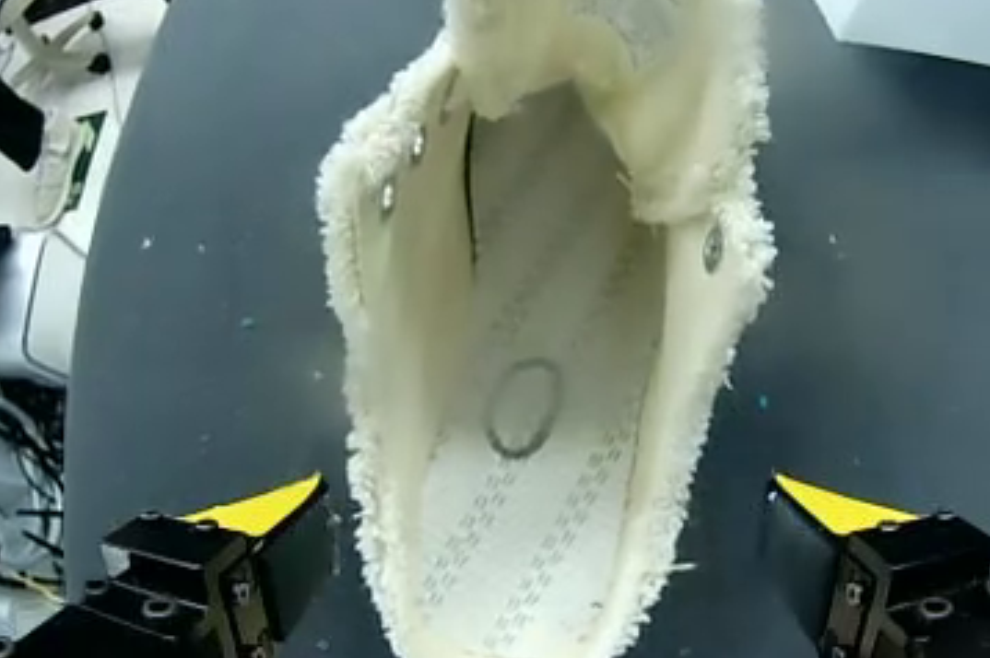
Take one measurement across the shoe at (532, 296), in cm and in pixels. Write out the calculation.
Physical size ≈ 8.2 cm
Endpoints: (332, 307), (769, 285)
Size in pixels = √((769 - 332)² + (307 - 285)²) = 438 px
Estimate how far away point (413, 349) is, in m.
0.143
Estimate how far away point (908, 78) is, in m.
0.270
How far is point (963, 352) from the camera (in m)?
0.211
